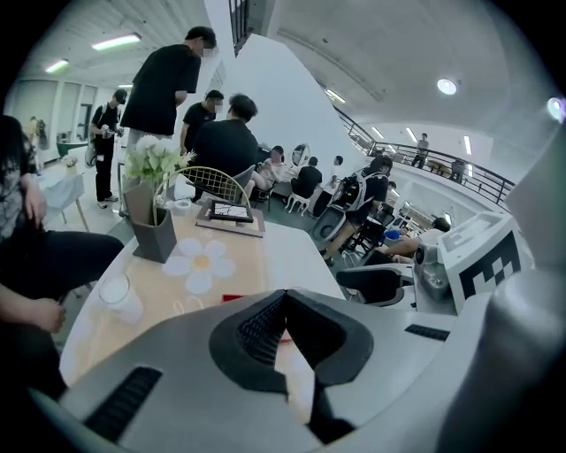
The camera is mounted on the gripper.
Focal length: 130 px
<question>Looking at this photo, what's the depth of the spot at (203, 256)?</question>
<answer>around 31.1 cm</answer>
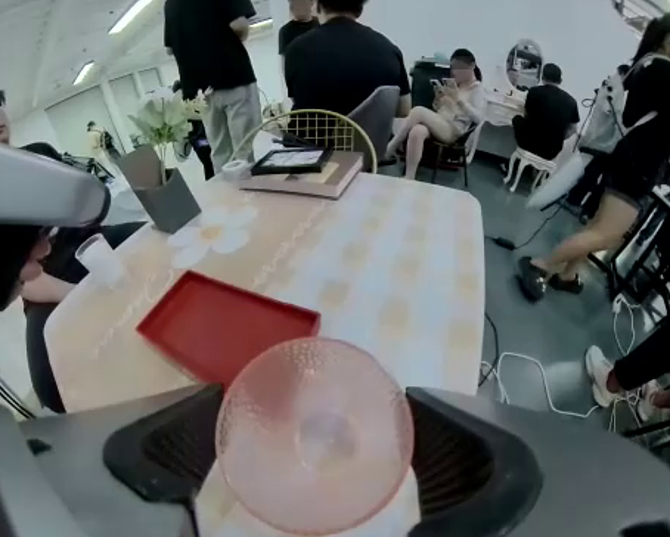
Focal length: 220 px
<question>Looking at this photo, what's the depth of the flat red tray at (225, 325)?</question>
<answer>around 21.3 cm</answer>
